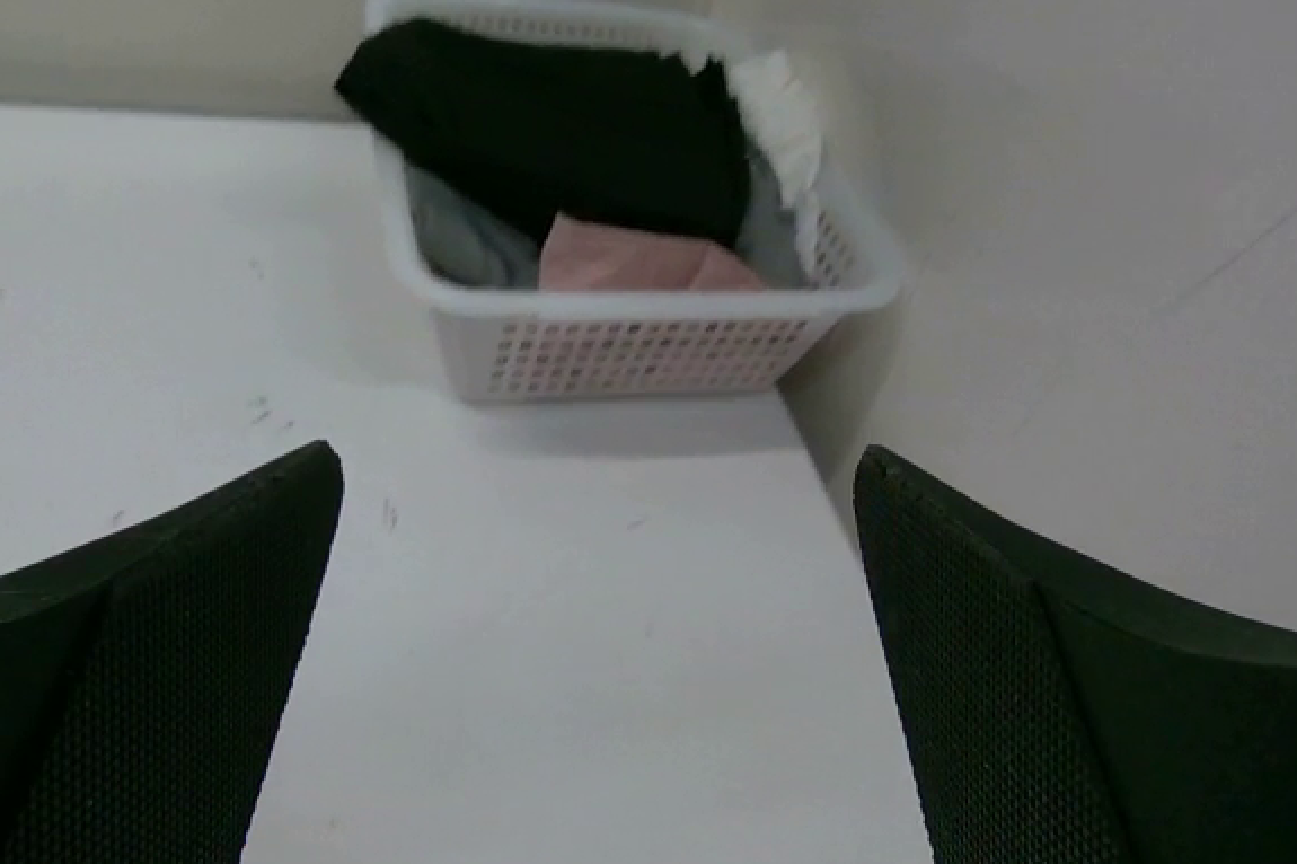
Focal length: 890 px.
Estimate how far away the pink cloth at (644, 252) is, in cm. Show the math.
Actual size ≈ 8.9 cm
Endpoints: (542, 252), (729, 252)
Size in the image = 729 - 542 = 187 px
Distance = focal length × actual size / size in the image = 890 × 8.9 / 187 = 42.4 cm
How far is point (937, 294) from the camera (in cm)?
44.8
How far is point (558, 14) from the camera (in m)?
0.645
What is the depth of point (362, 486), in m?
0.426
